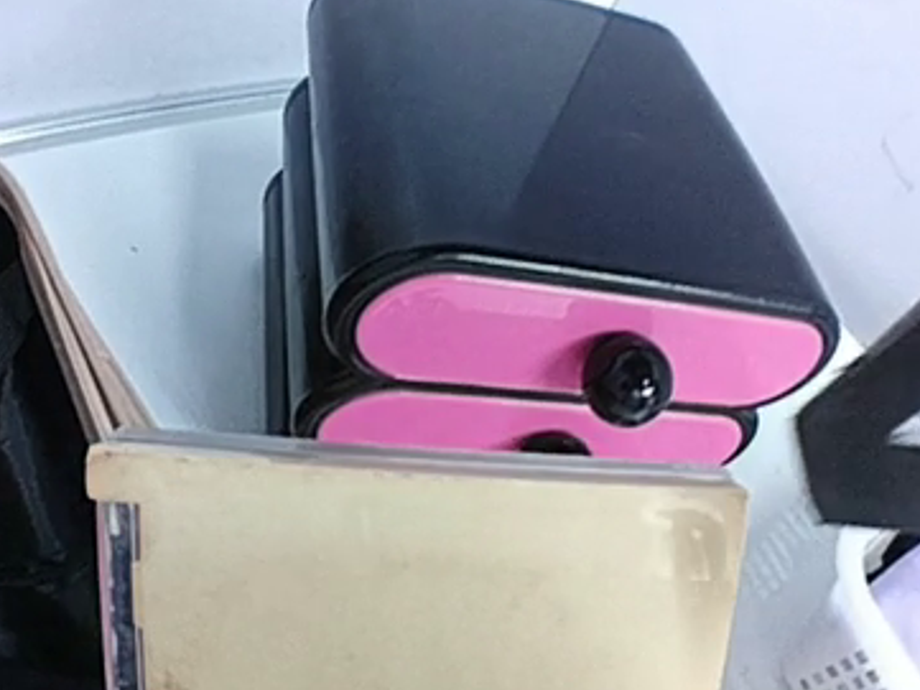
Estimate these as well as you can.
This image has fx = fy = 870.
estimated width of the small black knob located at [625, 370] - 2.8 cm
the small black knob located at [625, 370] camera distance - 27.4 cm
